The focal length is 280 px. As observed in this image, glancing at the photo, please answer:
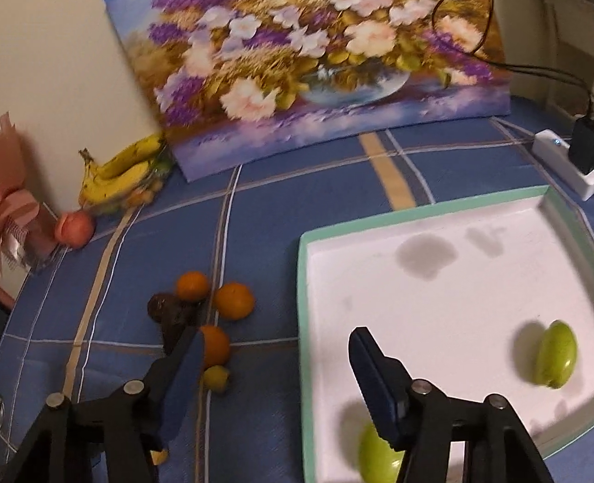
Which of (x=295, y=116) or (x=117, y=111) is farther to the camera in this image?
(x=117, y=111)

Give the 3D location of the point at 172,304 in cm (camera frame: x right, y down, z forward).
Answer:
(-11.5, 5.8, 23.8)

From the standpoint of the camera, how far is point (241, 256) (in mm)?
308

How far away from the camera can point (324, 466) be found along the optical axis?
0.153m

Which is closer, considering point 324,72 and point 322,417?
point 322,417

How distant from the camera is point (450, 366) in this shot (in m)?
0.176

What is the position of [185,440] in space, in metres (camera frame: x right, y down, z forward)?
(-0.095, 0.174, 0.186)

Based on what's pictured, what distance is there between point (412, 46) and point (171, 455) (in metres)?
0.573

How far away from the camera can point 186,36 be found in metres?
0.312

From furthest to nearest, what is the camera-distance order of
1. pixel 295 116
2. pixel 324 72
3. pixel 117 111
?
pixel 117 111 > pixel 295 116 > pixel 324 72

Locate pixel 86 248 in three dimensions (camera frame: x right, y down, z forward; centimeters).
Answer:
(-41.4, 0.7, 44.5)

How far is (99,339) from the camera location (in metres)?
0.285

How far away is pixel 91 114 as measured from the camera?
419mm

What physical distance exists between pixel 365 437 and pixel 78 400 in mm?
337

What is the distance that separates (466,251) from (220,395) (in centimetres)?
26.0

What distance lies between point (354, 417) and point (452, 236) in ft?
0.620

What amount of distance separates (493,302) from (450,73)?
35.0cm

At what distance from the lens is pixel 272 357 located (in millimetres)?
224

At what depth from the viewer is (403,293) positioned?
0.749 feet

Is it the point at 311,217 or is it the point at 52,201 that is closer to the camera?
the point at 311,217

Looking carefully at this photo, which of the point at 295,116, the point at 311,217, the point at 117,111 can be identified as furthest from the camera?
the point at 117,111

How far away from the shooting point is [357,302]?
0.771 ft

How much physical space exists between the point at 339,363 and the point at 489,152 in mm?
340
